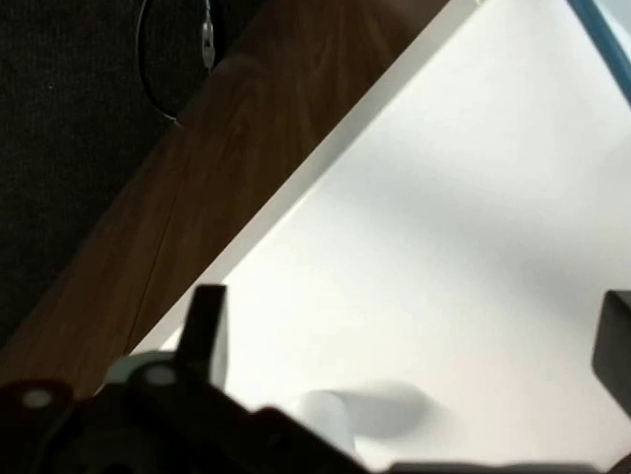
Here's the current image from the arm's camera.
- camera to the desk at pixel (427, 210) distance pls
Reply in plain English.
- The camera is separated from the desk at pixel (427, 210) by 34.4 centimeters.
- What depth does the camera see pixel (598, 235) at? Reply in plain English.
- The distance from the camera to pixel (598, 235) is 35.3 centimeters.
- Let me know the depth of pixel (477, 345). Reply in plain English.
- The distance between the lens and pixel (477, 345) is 39.4 centimeters.
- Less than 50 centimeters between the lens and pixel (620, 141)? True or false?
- True.
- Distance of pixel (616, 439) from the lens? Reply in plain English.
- In camera coordinates, pixel (616, 439) has a depth of 43.6 centimeters.
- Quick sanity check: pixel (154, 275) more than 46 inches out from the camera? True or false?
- False.
